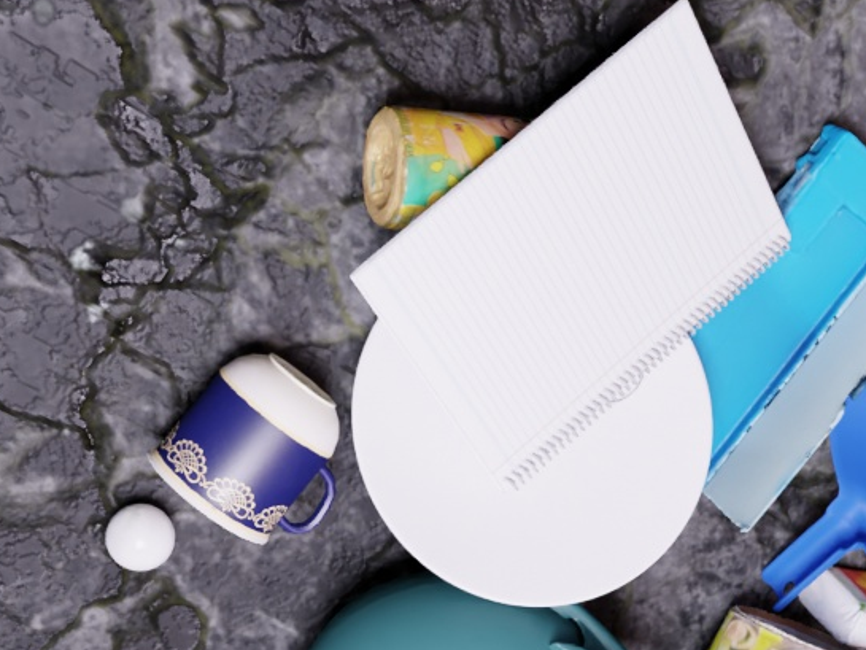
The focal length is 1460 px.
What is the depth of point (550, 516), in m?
0.893
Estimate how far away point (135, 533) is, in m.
0.856
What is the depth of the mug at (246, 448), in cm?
86.0
